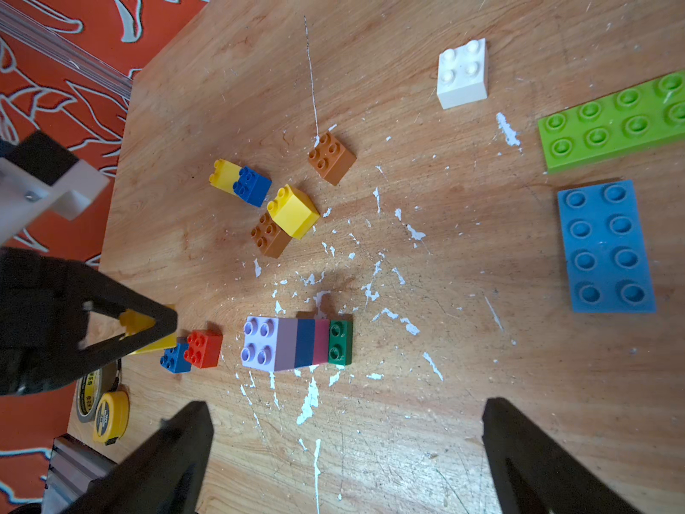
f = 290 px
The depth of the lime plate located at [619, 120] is 155 millimetres.
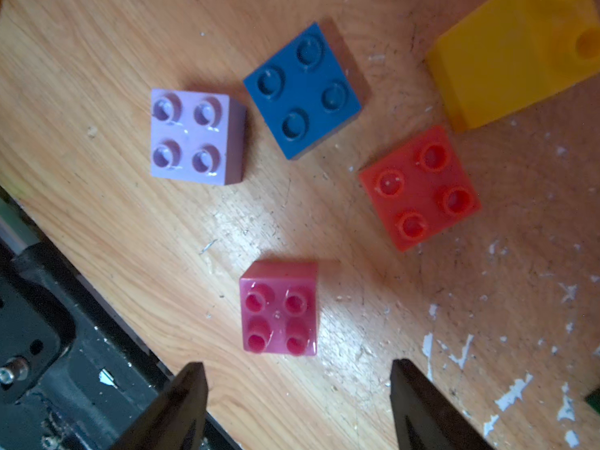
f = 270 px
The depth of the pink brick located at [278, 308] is 110 millimetres.
